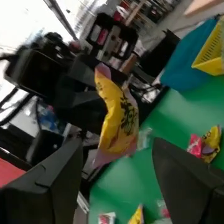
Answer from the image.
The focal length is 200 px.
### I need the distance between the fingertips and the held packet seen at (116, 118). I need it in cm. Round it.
Approx. 2 cm

